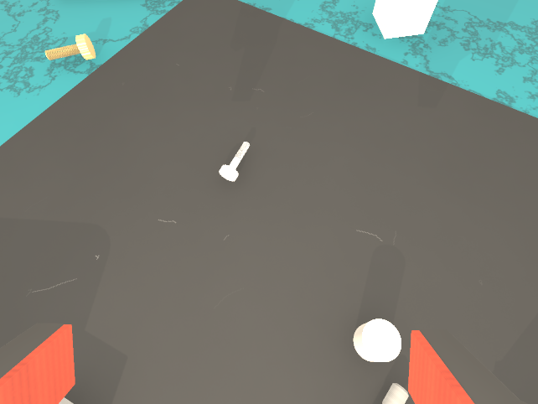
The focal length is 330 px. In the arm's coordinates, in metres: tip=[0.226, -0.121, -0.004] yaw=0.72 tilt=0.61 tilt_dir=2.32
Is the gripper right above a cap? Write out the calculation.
Cap: pixel (377, 341)
Where the gripper would land if it went straight down: (259, 358)
Gap right in the picture ≈ 0.055 m
Gap up in the picture ≈ 0.008 m
Picture right, in the arm's axes = (cos(yaw), sin(yaw)) = (cos(0.72), sin(0.72)) = (0.752, 0.659)
Picture up, in the arm's axes = (-sin(yaw), cos(yaw)) = (-0.659, 0.752)
Move = gap right · picture right + gap up · picture up = 0.055 · (0.752, 0.659) + 0.008 · (-0.659, 0.752) = (0.036, 0.042) m
New position = tip + move = (0.226, -0.121) + (0.036, 0.042) = (0.262, -0.079) m
Length of the move = √(0.036² + 0.042²) = 0.055 m
Lined up (within 0.02 m)? 0.055 ≥ 0.02, so no
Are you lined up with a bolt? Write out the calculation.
Bolt: pixel (230, 169)
Where the gripper would land if it went straight down: (259, 358)
Gap right in the picture ≈ -0.020 m
Gap up in the picture ≈ 0.104 m
Picture right, in the arm's axes = (cos(yaw), sin(yaw)) = (cos(0.72), sin(0.72)) = (0.752, 0.659)
Picture up, in the arm's axes = (-sin(yaw), cos(yaw)) = (-0.659, 0.752)
Move = gap right · picture right + gap up · picture up = -0.020 · (0.752, 0.659) + 0.104 · (-0.659, 0.752) = (-0.084, 0.065) m
New position = tip + move = (0.226, -0.121) + (-0.084, 0.065) = (0.142, -0.056) m
Length of the move = √((-0.084)² + 0.065²) = 0.106 m
Lined up (within 0.02 m)? 0.106 ≥ 0.02, so no
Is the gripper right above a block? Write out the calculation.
Block: pixel (405, 3)
Where the gripper would land if it went straight down: (259, 358)
Gap right in the picture ≈ 0.107 m
Gap up in the picture ≈ 0.242 m
Picture right, in the arm's axes = (cos(yaw), sin(yaw)) = (cos(0.72), sin(0.72)) = (0.752, 0.659)
Picture up, in the arm's axes = (-sin(yaw), cos(yaw)) = (-0.659, 0.752)
Move = gap right · picture right + gap up · picture up = 0.107 · (0.752, 0.659) + 0.242 · (-0.659, 0.752) = (-0.079, 0.252) m
New position = tip + move = (0.226, -0.121) + (-0.079, 0.252) = (0.147, 0.131) m
Length of the move = √((-0.079)² + 0.252²) = 0.264 m
Lined up (within 0.02 m)? 0.264 ≥ 0.02, so no
